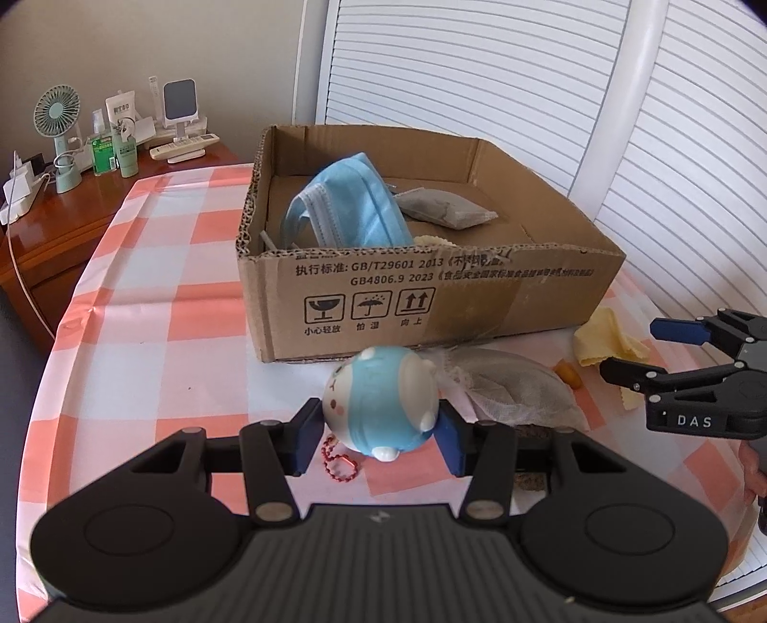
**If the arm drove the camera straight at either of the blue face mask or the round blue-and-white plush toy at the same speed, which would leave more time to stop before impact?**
The blue face mask.

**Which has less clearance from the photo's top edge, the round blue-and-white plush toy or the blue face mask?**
The blue face mask.

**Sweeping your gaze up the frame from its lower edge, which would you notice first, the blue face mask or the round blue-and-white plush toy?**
The round blue-and-white plush toy.

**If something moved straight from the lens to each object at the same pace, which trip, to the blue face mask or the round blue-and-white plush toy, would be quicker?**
The round blue-and-white plush toy.

